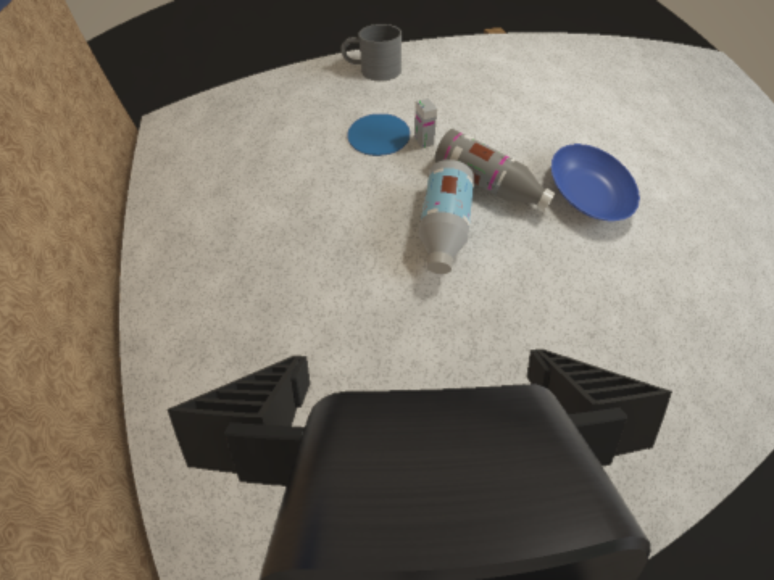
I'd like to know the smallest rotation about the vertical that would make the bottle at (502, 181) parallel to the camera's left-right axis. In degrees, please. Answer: 36
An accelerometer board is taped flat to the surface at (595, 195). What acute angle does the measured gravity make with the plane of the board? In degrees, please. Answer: 90
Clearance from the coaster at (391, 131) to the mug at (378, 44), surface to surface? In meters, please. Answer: 0.104
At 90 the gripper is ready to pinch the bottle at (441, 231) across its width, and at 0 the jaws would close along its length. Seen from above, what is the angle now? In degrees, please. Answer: 79
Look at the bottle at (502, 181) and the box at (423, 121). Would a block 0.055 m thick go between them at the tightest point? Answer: No
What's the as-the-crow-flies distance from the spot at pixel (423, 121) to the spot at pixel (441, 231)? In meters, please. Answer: 0.193
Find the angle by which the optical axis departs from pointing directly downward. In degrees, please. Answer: 25
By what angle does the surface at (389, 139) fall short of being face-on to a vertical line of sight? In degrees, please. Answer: 0
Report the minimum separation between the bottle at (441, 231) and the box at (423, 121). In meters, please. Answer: 0.078
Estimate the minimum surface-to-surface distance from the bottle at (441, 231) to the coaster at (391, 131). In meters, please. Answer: 0.087
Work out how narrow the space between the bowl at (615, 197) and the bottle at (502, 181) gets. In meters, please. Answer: 0.013
